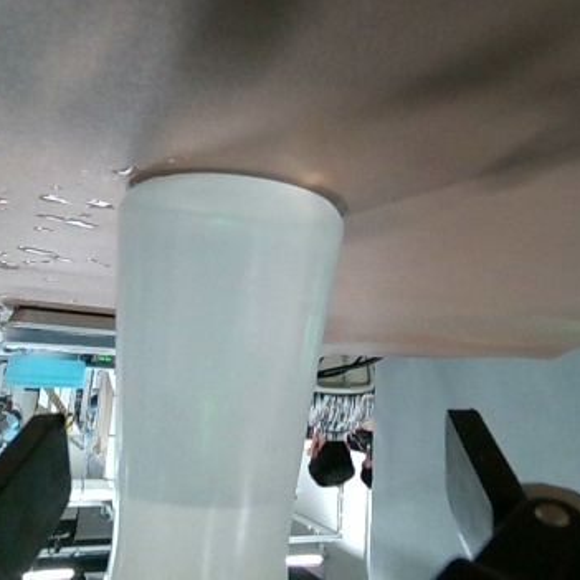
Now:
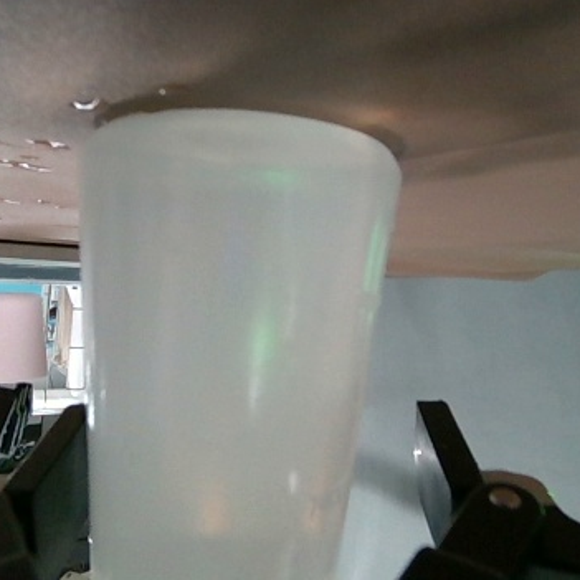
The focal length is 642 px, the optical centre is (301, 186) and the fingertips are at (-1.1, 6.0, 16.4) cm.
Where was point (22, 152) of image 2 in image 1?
[79, 211]
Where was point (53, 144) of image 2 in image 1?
[102, 204]
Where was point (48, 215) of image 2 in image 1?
[94, 276]
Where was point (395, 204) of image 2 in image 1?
[337, 256]
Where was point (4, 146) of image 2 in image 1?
[67, 205]
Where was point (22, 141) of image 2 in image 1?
[80, 201]
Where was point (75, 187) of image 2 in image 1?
[114, 243]
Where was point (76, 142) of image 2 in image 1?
[117, 202]
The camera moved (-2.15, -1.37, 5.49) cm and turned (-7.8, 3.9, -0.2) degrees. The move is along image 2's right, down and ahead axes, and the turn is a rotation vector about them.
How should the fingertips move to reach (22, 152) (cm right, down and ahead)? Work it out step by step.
Same point in image 1: (79, 211)
Lens distortion: small
With the camera's turn undone = (79, 211) rotated by (7.8, -3.9, 0.2) degrees = (28, 122)
Shift in y = 122 - 152 = -30 px
Pixels from centre = 122 - 186 = -64 px
Depth = (focal length × move down - pixels from centre × move ahead) / shift = (642 × (-1.37) - (-64) × 5.49) / (-30) = (-879.54 - (-351.36)) / (-30) = -528.18 / (-30) = 17.6 cm
Right of the camera = (x - centre x) × depth / focal length = (22 - 301) × 17.6 / 642 = -7.6 cm
Down from the camera = (y - centre y) × depth / focal length = (152 - 186) × 17.6 / 642 = -0.9 cm
Offset = (right, down, depth) - fingertips = (-7.6, -0.9, 17.6) - (-1.1, 6.0, 16.4) = (-6.5, -6.9, 1.2) cm
Between the fingers? no
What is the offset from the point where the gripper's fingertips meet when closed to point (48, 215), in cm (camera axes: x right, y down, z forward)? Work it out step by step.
Same point in image 1: (94, 276)
Lens distortion: small
With the camera's turn undone = (94, 276) rotated by (7.8, -3.9, 0.2) degrees = (47, 188)
Shift in y = 188 - 215 = -27 px
Pixels from centre = 188 - 186 = 2 px
Depth = (focal length × move down - pixels from centre × move ahead) / shift = (642 × (-1.37) - 2 × 5.49) / (-27) = (-879.54 - 10.98) / (-27) = -890.52 / (-27) = 33.0 cm
Right of the camera = (x - centre x) × depth / focal length = (48 - 301) × 33.0 / 642 = -13.0 cm
Down from the camera = (y - centre y) × depth / focal length = (215 - 186) × 33.0 / 642 = 1.5 cm
Offset = (right, down, depth) - fingertips = (-13.0, 1.5, 33.0) - (-1.1, 6.0, 16.4) = (-11.9, -4.5, 16.6) cm
Between the fingers? no
